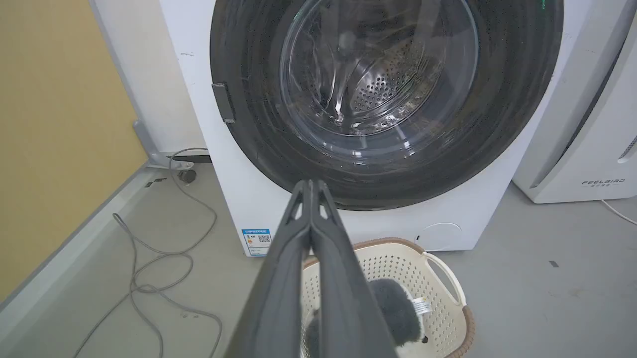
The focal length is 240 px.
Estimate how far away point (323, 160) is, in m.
0.460
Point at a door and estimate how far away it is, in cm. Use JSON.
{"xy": [249, 149], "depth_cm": 42.0}
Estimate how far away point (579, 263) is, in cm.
59.9
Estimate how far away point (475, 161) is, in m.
0.415
